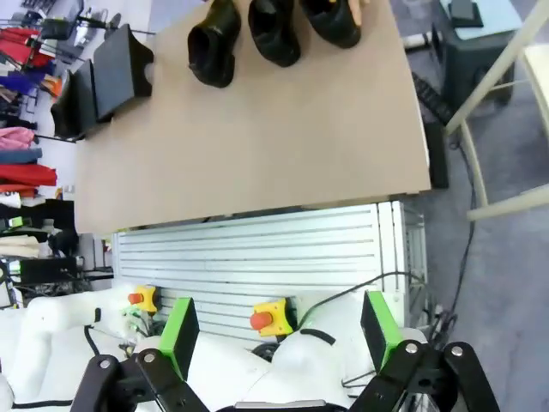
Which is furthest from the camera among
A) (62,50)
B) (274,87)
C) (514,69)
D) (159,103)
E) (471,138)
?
(62,50)

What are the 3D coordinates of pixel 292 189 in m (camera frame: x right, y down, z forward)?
(0.032, -0.042, 0.568)

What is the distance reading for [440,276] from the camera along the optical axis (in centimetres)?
120.1

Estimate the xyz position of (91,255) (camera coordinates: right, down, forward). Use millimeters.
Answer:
(-1847, 435, 2750)

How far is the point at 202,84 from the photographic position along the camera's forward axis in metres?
0.699

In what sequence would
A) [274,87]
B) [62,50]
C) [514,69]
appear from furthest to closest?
[62,50]
[514,69]
[274,87]

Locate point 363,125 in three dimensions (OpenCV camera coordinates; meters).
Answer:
(0.150, -0.146, 0.501)

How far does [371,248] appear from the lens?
62.0 centimetres

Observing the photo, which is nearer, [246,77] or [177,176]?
[246,77]

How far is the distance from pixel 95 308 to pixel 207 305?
398 millimetres

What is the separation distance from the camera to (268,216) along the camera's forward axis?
756 millimetres

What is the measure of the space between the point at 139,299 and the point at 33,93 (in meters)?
6.097

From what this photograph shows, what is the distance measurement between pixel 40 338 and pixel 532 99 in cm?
202.8

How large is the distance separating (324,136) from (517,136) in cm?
107.5

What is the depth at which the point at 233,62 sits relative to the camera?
64.4cm

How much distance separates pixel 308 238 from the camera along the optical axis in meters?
0.696

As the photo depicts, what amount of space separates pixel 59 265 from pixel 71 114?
250.3cm

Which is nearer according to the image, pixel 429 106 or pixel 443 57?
pixel 443 57

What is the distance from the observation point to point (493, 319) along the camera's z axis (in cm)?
105.0

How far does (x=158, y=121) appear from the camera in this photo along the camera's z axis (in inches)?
30.78

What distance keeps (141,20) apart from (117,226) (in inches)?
101.79

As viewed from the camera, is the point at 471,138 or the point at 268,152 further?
the point at 471,138

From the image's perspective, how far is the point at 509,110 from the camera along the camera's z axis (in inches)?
40.37
